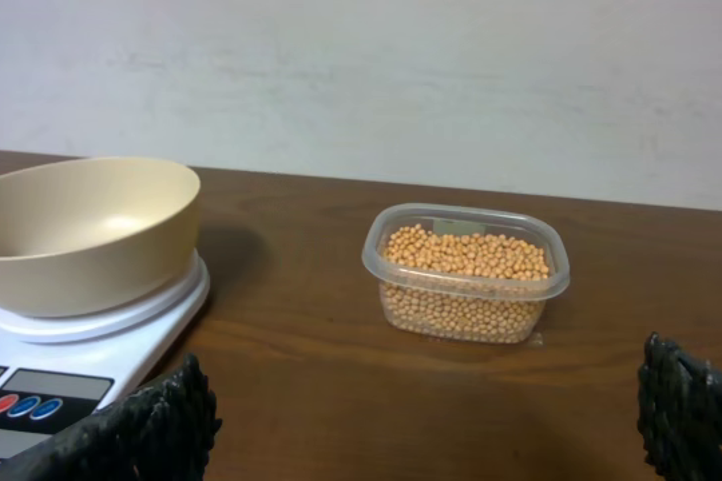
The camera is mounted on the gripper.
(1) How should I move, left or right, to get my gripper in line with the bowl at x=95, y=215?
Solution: It's left for the bowl at x=95, y=215.
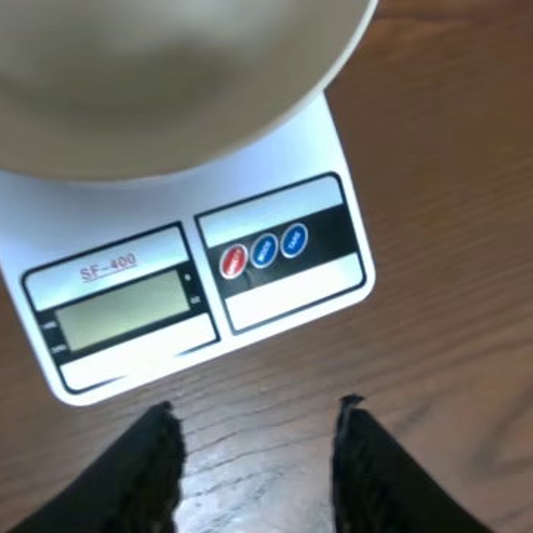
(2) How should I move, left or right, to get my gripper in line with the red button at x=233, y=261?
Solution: It's left for the red button at x=233, y=261.
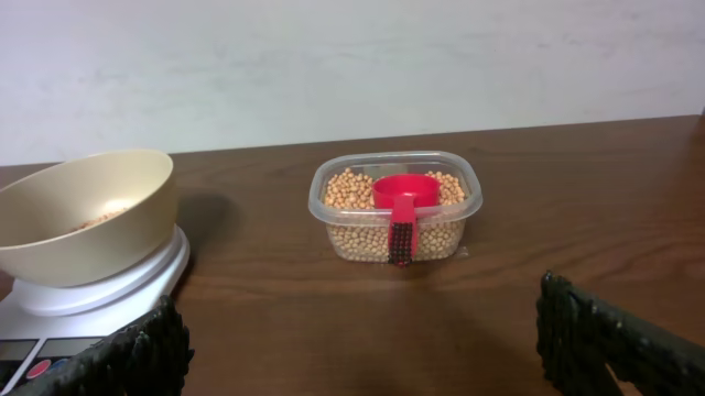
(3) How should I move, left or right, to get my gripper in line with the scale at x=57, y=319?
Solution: It's left for the scale at x=57, y=319.
